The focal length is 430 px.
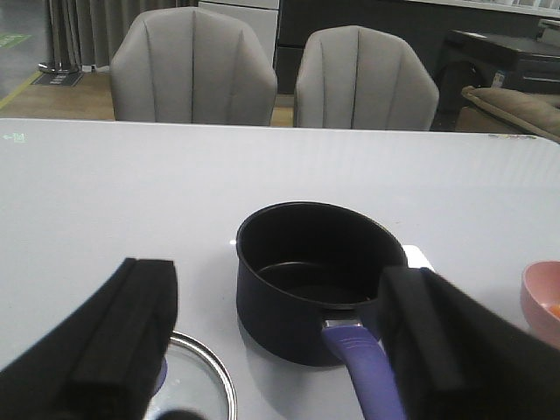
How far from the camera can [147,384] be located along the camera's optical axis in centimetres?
9.0

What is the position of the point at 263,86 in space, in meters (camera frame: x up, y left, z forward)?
(0.291, 0.046, 1.184)

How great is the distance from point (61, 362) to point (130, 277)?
2.8cm

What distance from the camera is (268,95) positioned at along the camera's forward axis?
1.187 metres

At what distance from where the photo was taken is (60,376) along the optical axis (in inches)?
2.81

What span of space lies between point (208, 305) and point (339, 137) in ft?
1.895

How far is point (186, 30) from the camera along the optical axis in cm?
118.9

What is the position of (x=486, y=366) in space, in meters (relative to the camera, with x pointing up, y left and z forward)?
(-0.031, -0.037, 0.078)

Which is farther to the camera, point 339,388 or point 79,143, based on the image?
point 79,143

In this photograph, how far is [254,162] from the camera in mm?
781

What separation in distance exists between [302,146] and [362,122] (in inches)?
21.37

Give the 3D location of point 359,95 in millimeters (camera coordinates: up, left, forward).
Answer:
(300, -245, 1343)

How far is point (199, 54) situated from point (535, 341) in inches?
48.39

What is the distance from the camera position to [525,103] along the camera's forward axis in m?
1.527

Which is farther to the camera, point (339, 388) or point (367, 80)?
point (367, 80)

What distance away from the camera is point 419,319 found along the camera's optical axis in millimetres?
93

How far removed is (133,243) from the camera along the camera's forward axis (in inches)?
21.06

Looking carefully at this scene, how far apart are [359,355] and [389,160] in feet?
2.028

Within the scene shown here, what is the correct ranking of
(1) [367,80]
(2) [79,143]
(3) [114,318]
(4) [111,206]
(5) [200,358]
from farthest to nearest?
(1) [367,80]
(2) [79,143]
(4) [111,206]
(5) [200,358]
(3) [114,318]

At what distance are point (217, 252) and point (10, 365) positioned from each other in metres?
0.470

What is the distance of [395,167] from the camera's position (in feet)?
2.770

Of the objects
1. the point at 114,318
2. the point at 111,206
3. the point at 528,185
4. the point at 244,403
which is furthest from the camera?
the point at 528,185

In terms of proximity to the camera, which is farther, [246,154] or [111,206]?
[246,154]
